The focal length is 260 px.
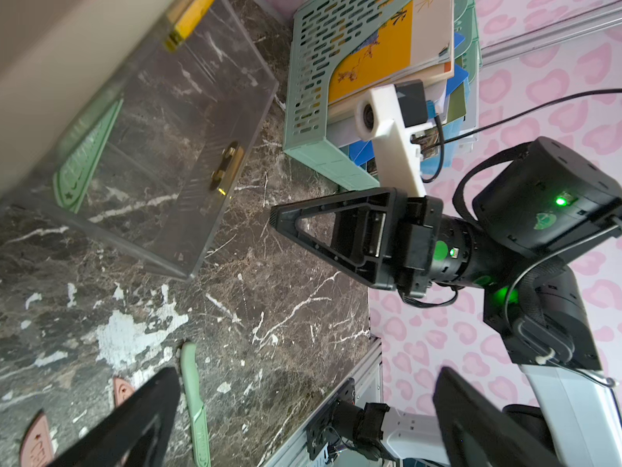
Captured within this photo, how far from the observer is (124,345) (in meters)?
0.268

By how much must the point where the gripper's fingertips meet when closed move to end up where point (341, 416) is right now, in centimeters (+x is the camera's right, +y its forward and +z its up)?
(7.0, 48.4, -32.8)

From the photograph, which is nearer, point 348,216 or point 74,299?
point 348,216

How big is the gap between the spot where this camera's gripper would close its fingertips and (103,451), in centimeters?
5.9

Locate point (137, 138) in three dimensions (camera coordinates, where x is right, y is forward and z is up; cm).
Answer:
(-18.6, 27.6, 9.5)

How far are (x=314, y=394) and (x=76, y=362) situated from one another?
439 mm

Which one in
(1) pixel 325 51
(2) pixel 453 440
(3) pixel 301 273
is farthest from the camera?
(3) pixel 301 273

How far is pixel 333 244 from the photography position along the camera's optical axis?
20.1 centimetres

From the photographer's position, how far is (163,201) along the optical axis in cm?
29.8

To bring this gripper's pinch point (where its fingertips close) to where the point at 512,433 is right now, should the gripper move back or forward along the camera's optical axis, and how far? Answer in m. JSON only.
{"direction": "back", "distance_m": 0.030}

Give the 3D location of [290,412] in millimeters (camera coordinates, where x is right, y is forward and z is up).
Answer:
(-39, 486, -312)

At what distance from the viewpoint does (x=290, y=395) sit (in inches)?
19.13

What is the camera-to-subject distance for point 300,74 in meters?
0.461

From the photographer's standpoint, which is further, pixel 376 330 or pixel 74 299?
pixel 376 330

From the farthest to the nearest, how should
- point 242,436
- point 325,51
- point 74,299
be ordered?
point 325,51 → point 242,436 → point 74,299

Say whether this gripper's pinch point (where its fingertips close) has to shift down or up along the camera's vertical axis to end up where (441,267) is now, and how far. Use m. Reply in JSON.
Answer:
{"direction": "up", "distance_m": 0.026}

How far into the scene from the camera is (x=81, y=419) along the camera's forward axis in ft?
0.783

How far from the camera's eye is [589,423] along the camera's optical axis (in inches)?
9.14

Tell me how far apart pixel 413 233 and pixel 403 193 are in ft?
0.092

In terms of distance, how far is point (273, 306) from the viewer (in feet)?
1.468

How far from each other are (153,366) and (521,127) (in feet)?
2.840

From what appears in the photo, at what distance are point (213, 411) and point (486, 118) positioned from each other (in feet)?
2.742

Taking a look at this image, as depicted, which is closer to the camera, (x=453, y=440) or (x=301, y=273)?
(x=453, y=440)

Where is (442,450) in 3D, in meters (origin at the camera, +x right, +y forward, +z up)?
(0.211, 0.422, -0.325)

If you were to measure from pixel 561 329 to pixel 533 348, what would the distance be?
0.084ft

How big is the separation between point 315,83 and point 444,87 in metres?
0.204

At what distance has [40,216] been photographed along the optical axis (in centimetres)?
21.7
